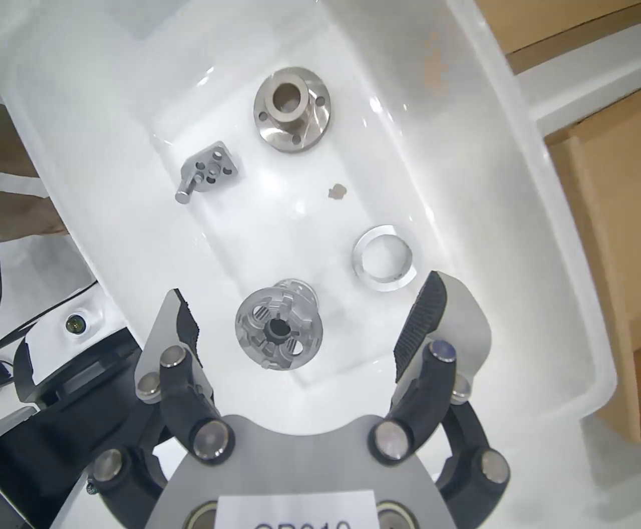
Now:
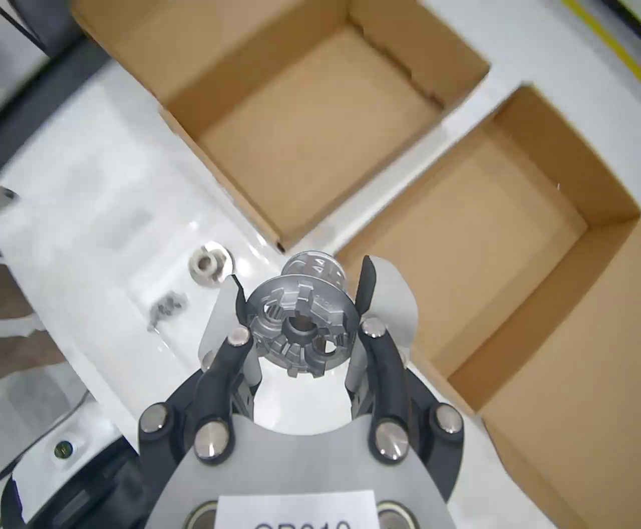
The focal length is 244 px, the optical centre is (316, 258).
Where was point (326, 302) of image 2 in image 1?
moved
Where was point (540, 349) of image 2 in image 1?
out of view
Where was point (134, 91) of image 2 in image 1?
out of view
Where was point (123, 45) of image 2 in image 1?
out of view
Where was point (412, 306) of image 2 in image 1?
moved
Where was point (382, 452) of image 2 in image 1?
on the gripper
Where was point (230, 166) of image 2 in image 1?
out of view
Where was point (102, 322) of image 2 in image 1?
[112, 176]
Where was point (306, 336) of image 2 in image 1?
moved
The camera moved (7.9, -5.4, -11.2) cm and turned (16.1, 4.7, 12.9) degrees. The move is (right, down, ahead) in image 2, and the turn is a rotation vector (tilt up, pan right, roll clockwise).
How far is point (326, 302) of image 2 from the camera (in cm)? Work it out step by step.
Same point in image 1: it moved, so can't triangulate
Depth: about 11.0 cm
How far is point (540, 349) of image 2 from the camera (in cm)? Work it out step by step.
Same point in image 1: out of view, so can't triangulate
Depth: about 23.1 cm
